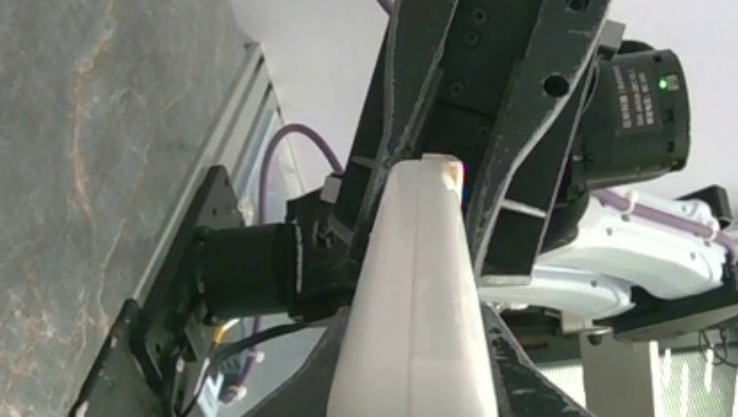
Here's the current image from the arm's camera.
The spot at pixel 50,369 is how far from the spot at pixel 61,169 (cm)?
Straight line: 10.0cm.
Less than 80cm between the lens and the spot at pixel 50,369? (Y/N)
Y
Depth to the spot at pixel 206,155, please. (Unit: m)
0.598m from the camera.
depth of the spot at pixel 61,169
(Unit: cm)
Depth: 39.9cm.
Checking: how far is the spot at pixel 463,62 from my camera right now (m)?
Depth: 0.250m.
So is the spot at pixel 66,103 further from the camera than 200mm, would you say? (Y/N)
Y
